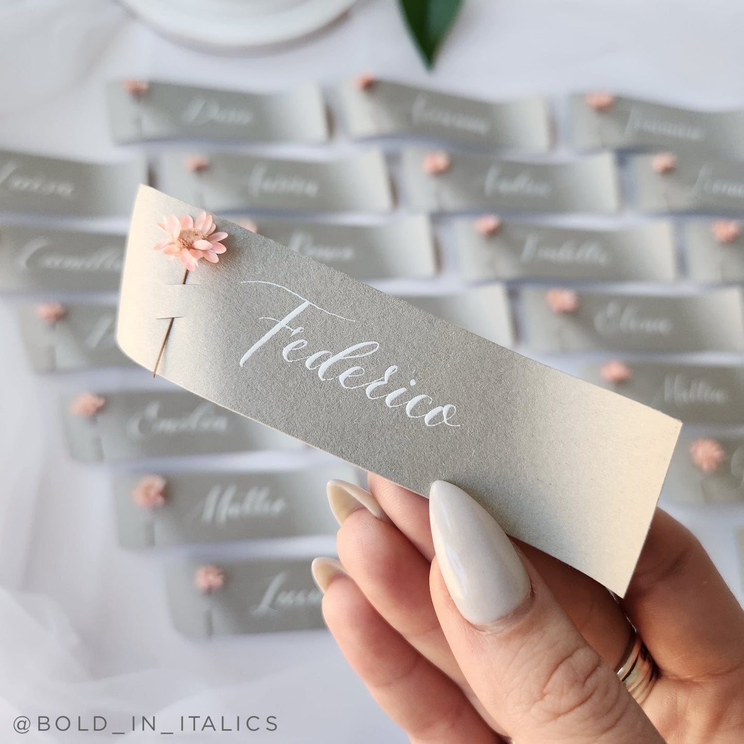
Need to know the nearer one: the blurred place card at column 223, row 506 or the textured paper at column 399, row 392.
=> textured paper
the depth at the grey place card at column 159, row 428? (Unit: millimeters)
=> 340
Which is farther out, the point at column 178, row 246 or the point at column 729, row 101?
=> point at column 729, row 101
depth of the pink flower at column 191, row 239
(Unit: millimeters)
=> 192
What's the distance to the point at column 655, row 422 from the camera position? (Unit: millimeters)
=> 190
